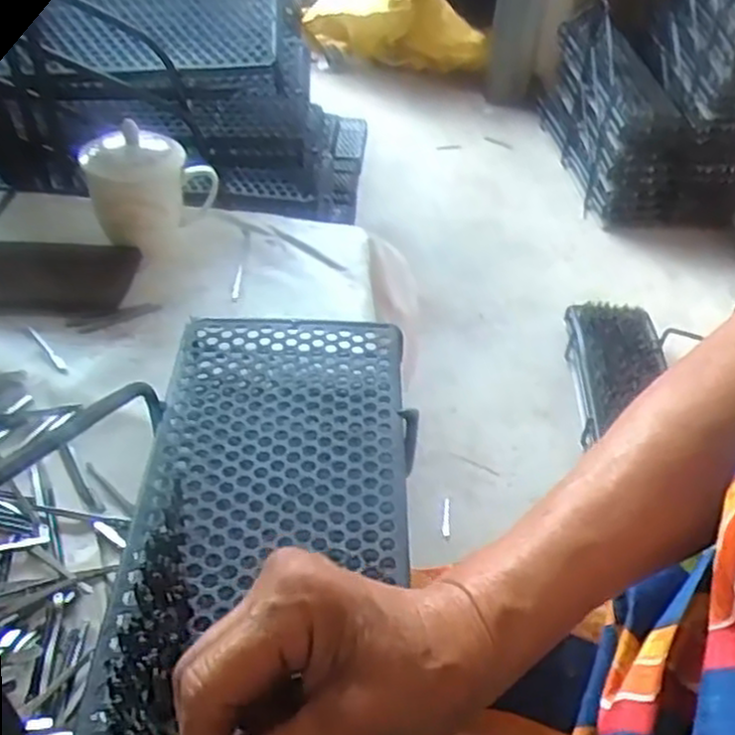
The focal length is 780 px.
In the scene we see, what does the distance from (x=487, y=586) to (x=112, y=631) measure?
0.601 ft

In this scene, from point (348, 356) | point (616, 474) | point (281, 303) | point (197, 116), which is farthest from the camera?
point (197, 116)

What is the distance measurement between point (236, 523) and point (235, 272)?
13.27 inches

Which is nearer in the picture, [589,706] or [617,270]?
[589,706]

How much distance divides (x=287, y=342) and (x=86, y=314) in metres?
0.217

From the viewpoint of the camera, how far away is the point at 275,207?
87.5cm

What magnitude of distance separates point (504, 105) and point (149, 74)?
1908 millimetres

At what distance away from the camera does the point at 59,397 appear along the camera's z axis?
0.569 meters

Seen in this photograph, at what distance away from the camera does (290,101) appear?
825mm

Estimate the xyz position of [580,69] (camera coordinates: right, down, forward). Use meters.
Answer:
(0.606, -0.848, 2.216)

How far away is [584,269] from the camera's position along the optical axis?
1.765m

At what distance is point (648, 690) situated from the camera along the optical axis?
35.5 centimetres

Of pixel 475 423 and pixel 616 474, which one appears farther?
pixel 475 423

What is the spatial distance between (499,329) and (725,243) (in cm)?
66.6

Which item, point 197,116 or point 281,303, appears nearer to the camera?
point 281,303

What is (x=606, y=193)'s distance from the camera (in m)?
1.862

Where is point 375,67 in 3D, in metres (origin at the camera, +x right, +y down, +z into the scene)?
(0.029, -1.046, 2.713)

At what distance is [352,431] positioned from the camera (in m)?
0.468

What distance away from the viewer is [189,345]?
522 millimetres

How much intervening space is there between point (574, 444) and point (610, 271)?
0.569m

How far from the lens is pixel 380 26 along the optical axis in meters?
2.555

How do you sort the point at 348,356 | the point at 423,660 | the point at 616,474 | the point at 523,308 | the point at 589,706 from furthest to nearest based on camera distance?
the point at 523,308 → the point at 348,356 → the point at 589,706 → the point at 616,474 → the point at 423,660

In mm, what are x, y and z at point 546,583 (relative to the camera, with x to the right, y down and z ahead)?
(67, 81, 293)
